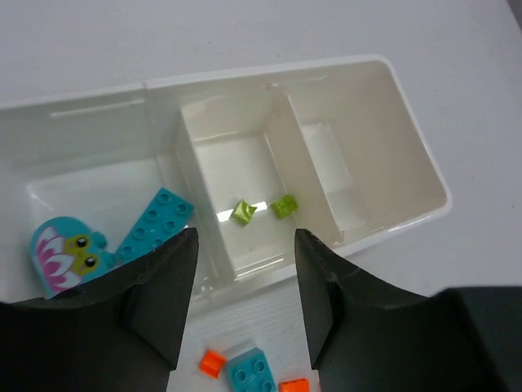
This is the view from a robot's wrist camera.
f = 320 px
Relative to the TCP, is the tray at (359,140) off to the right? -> yep
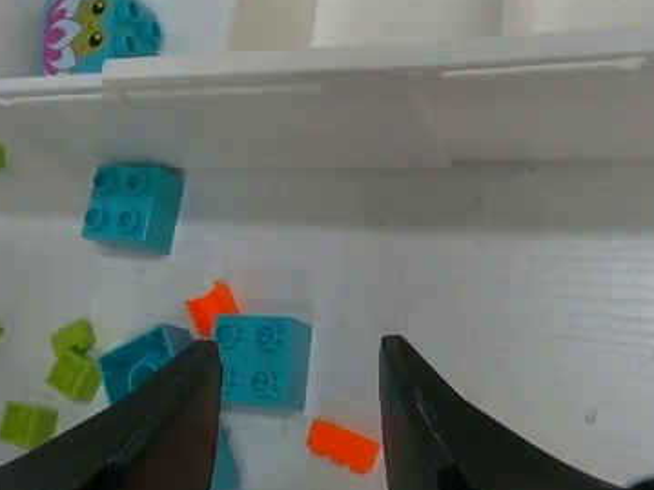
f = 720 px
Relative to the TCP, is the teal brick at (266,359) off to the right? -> nope
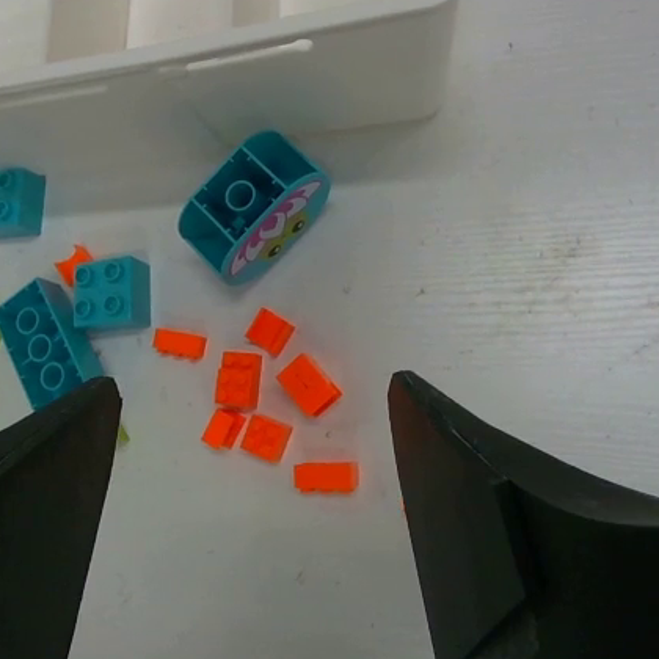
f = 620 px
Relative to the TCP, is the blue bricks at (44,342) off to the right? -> nope
